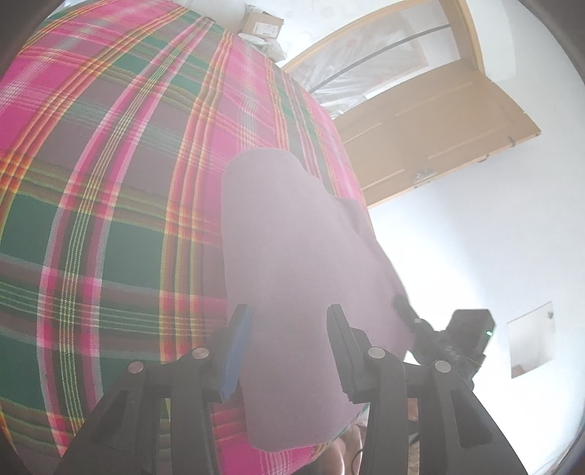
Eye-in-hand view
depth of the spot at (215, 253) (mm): 145
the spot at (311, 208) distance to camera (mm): 173
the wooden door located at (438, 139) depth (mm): 1126
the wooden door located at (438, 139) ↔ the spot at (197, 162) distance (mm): 1583
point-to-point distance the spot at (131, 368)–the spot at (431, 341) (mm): 245
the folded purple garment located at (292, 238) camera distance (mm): 152
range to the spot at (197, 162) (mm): 156
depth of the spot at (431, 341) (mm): 185
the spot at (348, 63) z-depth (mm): 1281
